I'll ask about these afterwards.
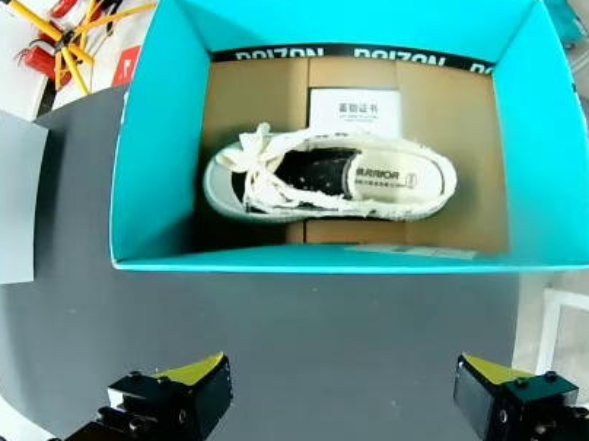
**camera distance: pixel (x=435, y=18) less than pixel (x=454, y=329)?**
Yes.

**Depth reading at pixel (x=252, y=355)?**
34.8 cm.

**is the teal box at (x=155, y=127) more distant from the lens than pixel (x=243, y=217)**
No.

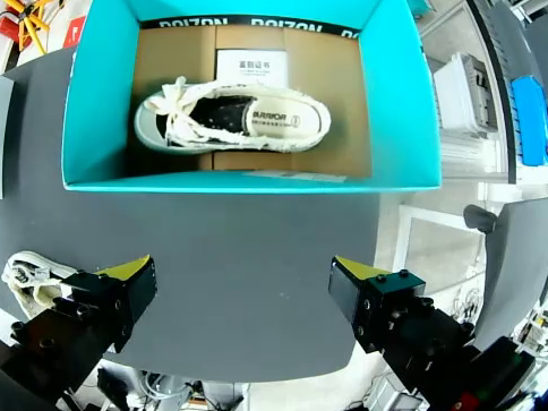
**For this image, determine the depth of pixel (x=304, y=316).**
38.7 cm.

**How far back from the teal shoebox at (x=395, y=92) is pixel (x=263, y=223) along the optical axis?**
8.5 cm.

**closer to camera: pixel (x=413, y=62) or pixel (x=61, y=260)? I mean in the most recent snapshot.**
Pixel (x=413, y=62).

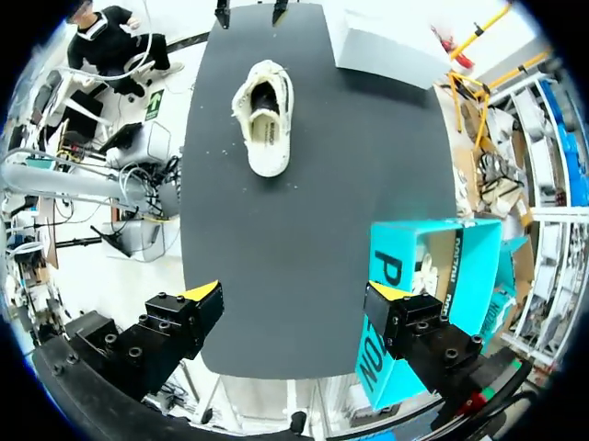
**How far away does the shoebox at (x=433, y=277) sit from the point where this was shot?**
30.2 cm.

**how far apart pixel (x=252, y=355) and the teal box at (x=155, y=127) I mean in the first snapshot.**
28.0 cm.

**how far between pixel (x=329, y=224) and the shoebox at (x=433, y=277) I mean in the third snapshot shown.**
24.3 cm.

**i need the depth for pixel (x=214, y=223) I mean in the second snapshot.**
34.7 cm.

